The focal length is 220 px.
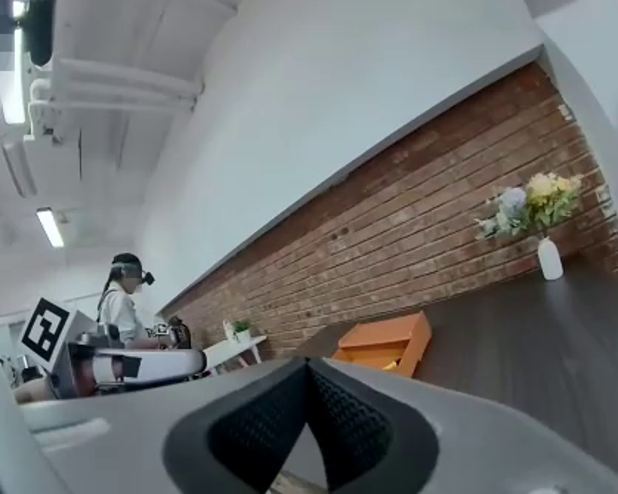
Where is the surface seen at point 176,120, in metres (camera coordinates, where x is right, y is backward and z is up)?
(-1.342, -1.918, 1.289)

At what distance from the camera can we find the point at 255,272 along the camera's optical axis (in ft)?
5.252

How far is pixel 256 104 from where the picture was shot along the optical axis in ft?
3.817

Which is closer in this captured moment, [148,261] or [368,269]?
[368,269]

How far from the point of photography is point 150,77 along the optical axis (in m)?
1.247

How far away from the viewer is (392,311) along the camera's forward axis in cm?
97.5

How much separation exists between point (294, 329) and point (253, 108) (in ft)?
4.578

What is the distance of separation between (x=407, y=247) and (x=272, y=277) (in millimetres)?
901

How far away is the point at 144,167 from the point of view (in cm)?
242.8

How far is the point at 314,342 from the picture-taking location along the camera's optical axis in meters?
1.021

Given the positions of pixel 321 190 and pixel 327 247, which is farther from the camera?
pixel 327 247

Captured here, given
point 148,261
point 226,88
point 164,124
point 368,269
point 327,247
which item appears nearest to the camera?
point 368,269

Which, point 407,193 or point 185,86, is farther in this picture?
point 185,86

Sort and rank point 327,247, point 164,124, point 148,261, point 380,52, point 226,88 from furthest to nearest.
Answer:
point 148,261
point 164,124
point 226,88
point 327,247
point 380,52

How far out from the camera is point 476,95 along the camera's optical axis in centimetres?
62.4

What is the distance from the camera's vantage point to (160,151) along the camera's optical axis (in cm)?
230.2

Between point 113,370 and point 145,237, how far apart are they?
403.1cm

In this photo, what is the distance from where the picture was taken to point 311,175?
3.299 ft

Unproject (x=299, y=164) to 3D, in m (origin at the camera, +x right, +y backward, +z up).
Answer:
(-0.046, -1.040, 0.394)

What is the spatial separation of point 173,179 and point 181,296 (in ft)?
4.988

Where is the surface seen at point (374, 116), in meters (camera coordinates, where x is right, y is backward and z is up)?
(0.251, -0.772, 0.502)

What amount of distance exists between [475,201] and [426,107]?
382 mm

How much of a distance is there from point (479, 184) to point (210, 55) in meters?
2.096
